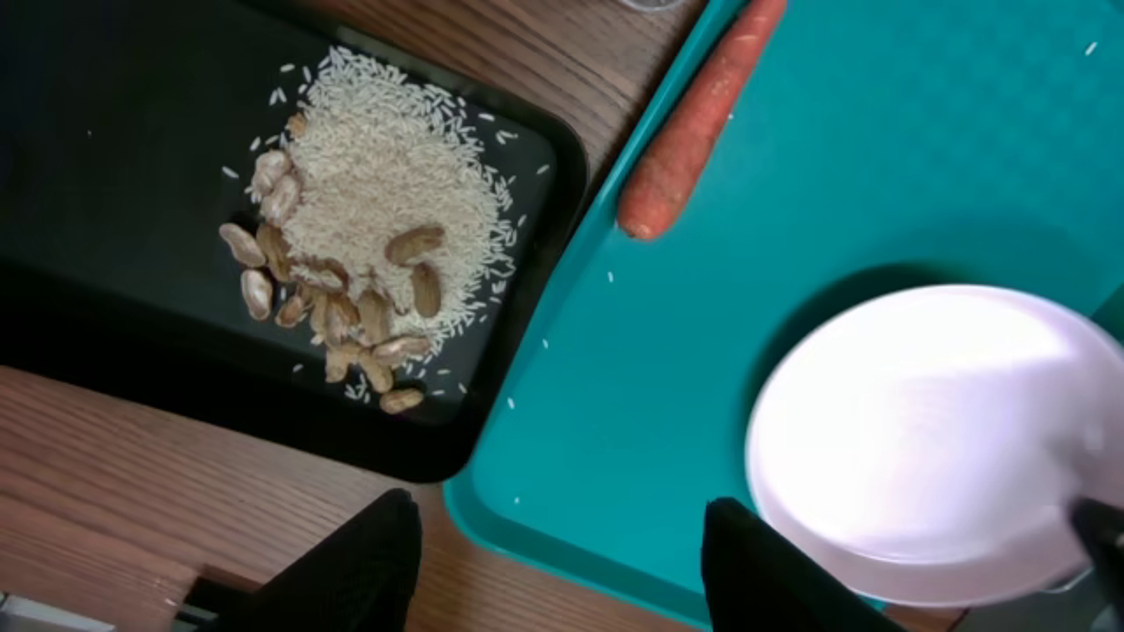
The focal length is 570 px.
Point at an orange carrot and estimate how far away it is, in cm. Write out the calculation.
Pixel: (677, 155)
Endpoints: (679, 101), (722, 126)
Size in pixels = sqrt((722 - 679)^2 + (126 - 101)^2) = 50 px
Real size ≈ 2.2 cm
Depth = focal length * real size / size in pixels = 570 * 2.2 / 50 = 25.1 cm
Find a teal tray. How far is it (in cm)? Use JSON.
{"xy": [915, 167], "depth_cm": 28.4}
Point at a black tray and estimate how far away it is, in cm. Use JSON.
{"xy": [137, 79], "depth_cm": 24.3}
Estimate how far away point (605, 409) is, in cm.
31.9
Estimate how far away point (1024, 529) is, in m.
0.35
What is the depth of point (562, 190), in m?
0.27
